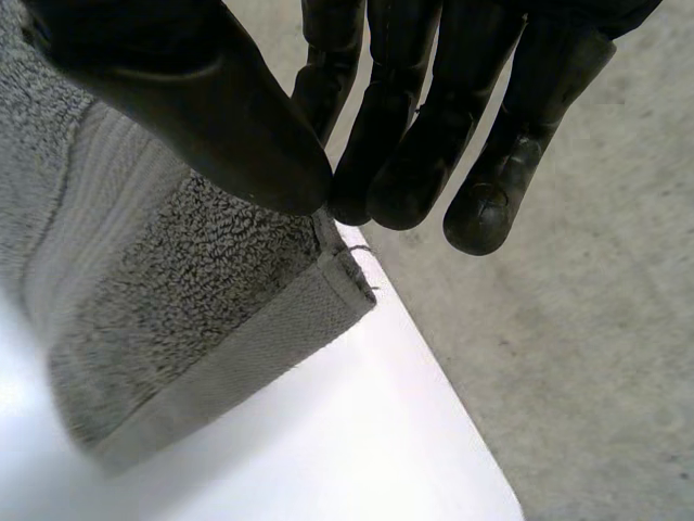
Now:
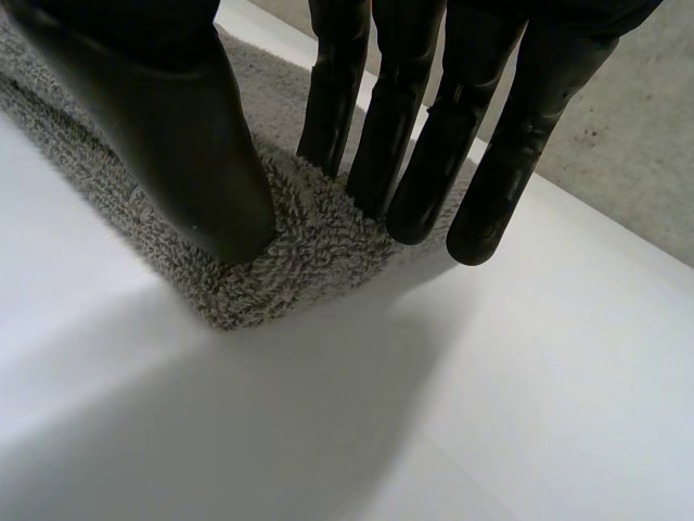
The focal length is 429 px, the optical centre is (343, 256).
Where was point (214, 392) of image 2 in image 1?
out of view
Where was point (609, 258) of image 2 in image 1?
[340, 340]
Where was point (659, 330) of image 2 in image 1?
[301, 404]
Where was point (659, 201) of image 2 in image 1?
[438, 308]
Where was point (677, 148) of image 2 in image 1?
[461, 274]
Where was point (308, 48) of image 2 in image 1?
hidden
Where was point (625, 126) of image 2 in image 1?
[436, 241]
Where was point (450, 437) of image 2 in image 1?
out of view
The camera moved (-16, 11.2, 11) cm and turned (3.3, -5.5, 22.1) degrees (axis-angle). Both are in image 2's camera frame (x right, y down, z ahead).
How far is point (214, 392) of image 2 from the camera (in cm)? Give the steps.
Same point in image 1: out of view, so can't triangulate
Depth by eye ~ 11.8 cm
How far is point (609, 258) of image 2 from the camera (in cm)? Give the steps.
Same point in image 1: (340, 340)
Lens distortion: small
Corrected for the turn = (340, 340) rotated by (-3.3, 5.5, -22.1) degrees = (418, 353)
Parallax in x = 418 - 609 = -191 px
Pixels from centre = 418 - 343 = 75 px
Depth = (focal length * move right - pixels from centre * move ahead) / parallax = (429 * (-16) - 75 * 11) / (-191) = (-6864 - 825) / (-191) = -7689 / (-191) = 40.3 cm
